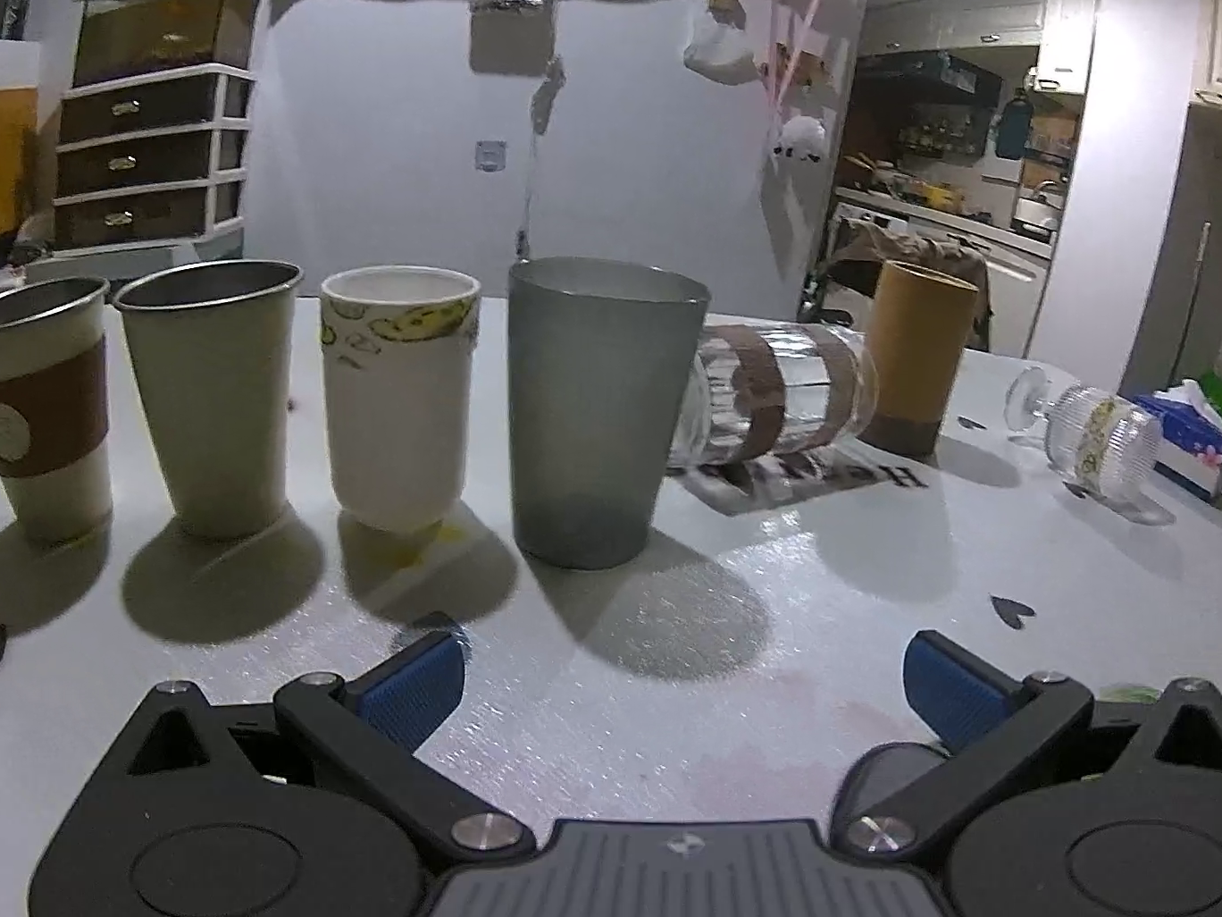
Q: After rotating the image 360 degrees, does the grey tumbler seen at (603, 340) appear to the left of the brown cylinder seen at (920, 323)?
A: yes
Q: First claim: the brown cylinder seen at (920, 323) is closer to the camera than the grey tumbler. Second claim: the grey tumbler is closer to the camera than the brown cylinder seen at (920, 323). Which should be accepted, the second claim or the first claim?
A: the second claim
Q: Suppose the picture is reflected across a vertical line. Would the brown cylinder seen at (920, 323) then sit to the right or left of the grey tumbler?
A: left
